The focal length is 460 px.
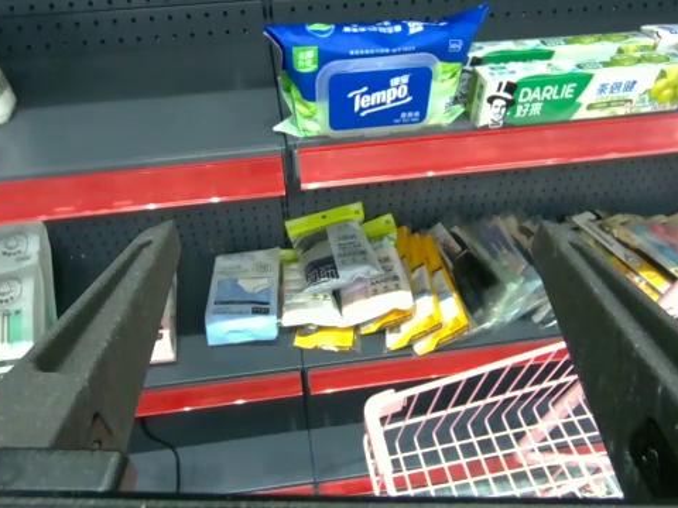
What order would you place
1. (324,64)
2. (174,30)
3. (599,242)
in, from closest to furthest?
1. (324,64)
2. (174,30)
3. (599,242)

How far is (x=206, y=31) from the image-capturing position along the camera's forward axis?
64.6 centimetres

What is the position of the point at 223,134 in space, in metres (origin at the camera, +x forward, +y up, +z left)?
(0.472, 0.122, 0.119)

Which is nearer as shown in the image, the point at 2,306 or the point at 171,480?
the point at 2,306

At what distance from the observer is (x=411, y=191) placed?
0.903m

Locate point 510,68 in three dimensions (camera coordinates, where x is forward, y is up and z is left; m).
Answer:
(0.461, 0.180, -0.166)

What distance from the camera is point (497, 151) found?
1.580ft

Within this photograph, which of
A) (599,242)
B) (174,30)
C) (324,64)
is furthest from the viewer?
(599,242)

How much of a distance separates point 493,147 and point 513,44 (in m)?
0.125

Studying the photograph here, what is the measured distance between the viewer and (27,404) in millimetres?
73

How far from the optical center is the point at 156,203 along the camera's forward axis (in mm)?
447

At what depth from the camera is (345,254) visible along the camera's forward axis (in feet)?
2.615

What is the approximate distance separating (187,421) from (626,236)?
3.201ft

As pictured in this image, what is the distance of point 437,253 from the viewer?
85.3 cm

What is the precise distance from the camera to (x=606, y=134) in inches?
19.65

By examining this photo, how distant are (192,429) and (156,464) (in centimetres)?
10.3

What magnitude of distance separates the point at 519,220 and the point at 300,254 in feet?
1.409

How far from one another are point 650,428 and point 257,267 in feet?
2.555

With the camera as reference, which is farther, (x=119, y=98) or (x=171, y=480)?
(x=171, y=480)

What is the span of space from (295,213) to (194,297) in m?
0.245

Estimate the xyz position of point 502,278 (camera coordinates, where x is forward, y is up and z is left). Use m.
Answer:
(0.806, -0.043, -0.275)

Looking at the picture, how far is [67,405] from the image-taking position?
0.241 ft

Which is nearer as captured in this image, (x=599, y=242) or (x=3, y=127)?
(x=3, y=127)
